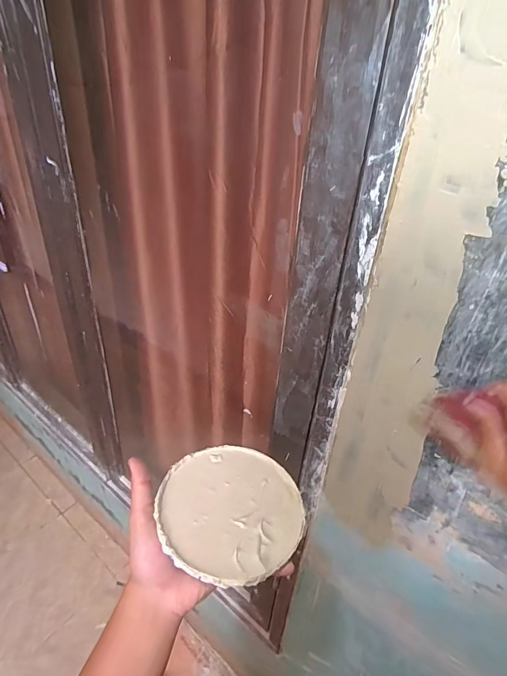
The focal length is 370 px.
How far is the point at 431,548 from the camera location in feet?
1.682

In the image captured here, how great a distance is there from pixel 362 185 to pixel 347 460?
15.20 inches

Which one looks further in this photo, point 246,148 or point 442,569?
point 246,148

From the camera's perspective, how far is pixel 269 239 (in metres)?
0.858

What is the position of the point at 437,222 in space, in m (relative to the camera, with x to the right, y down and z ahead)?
(0.180, -0.113, 0.362)

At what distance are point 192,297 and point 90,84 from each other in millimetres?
546

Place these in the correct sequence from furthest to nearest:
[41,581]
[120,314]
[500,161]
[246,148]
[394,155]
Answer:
[41,581] → [120,314] → [246,148] → [394,155] → [500,161]

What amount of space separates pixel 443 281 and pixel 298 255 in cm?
18.0

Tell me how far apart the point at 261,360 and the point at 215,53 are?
0.686 meters

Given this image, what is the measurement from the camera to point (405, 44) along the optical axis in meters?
0.326

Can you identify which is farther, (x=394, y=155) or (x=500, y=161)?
(x=394, y=155)

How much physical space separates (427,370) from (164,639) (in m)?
0.377

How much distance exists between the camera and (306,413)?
59.0 cm

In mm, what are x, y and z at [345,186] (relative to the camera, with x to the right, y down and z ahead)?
(103, -171, 416)

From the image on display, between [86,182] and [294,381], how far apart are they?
0.679 metres

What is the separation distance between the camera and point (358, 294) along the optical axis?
1.465 feet

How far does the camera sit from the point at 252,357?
102.6 cm

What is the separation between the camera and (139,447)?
1.333 metres

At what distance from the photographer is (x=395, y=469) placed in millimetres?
505

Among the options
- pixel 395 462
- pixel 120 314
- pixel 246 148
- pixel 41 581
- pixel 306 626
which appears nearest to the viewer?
pixel 395 462

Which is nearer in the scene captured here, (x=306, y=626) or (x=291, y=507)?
(x=291, y=507)

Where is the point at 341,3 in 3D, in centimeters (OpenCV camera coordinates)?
(8.3, -31.6, 35.0)

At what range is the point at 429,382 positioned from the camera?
429 millimetres
